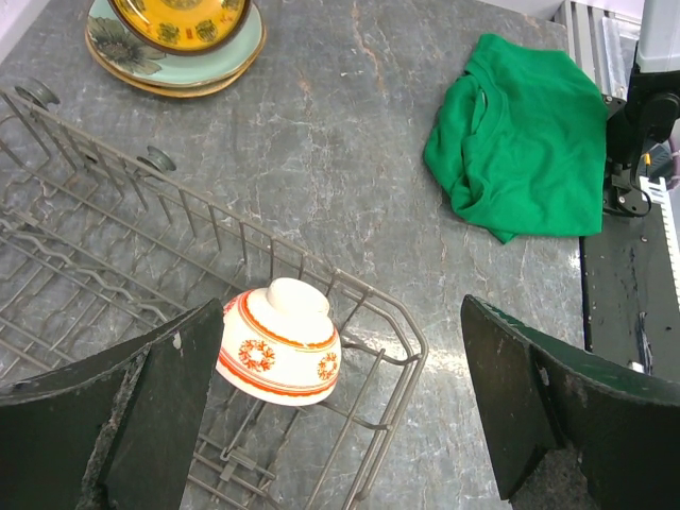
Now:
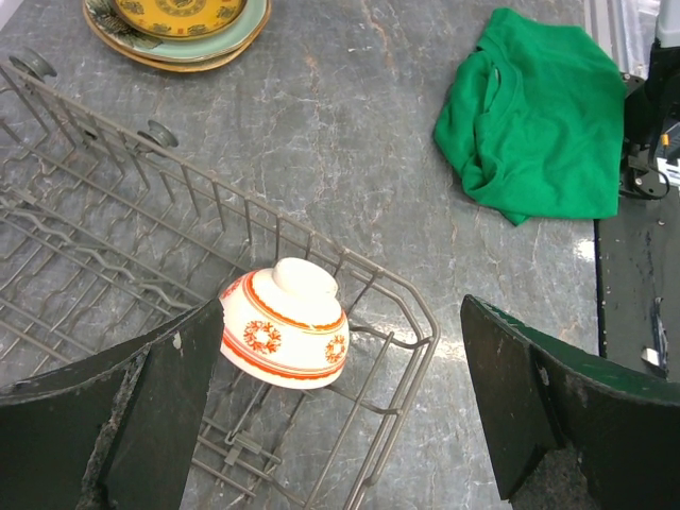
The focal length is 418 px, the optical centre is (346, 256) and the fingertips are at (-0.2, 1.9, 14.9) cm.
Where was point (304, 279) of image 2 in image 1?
[297, 299]
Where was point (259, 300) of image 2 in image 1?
[254, 319]
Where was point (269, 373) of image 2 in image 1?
[263, 390]
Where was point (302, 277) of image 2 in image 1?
[295, 297]
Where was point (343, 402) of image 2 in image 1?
[336, 417]
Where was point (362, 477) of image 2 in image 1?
[354, 492]
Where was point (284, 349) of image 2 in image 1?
[277, 366]
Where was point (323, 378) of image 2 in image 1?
[315, 395]
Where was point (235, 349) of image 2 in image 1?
[230, 367]
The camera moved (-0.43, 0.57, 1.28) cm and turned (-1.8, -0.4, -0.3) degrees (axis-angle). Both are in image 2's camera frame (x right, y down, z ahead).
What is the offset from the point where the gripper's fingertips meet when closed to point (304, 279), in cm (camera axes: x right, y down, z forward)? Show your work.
In image 1: (297, 299)
Lens distortion: small
Corrected for the turn = (297, 299) rotated by (1.8, 0.4, 0.3) degrees = (300, 285)
Disparity in y = 285 - 279 = 6 px, too small to triangulate
Depth ≈ 30.7 cm
Right of the camera = (x - centre x) × depth / focal length = (304 - 346) × 30.7 / 418 = -3.1 cm
Down from the camera = (y - centre y) × depth / focal length = (279 - 256) × 30.7 / 418 = 1.7 cm
From the fingertips = (right, down, depth) - fingertips = (-3.1, 1.7, 30.7) - (-0.2, 1.9, 14.9) = (-2.9, -0.2, 15.8) cm
Would the fingertips close on that exact spot? no
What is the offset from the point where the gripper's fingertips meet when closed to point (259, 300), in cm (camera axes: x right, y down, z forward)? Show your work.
In image 1: (254, 319)
Lens distortion: small
Corrected for the turn = (254, 319) rotated by (1.8, 0.4, 0.3) degrees = (257, 305)
Disparity in y = 305 - 300 = 5 px, too small to triangulate
Depth ≈ 29.0 cm
Right of the camera = (x - centre x) × depth / focal length = (259 - 346) × 29.0 / 418 = -6.0 cm
Down from the camera = (y - centre y) × depth / focal length = (300 - 256) × 29.0 / 418 = 3.1 cm
From the fingertips = (right, down, depth) - fingertips = (-6.0, 3.1, 29.0) - (-0.2, 1.9, 14.9) = (-5.8, 1.2, 14.1) cm
Would the fingertips close on that exact spot? no
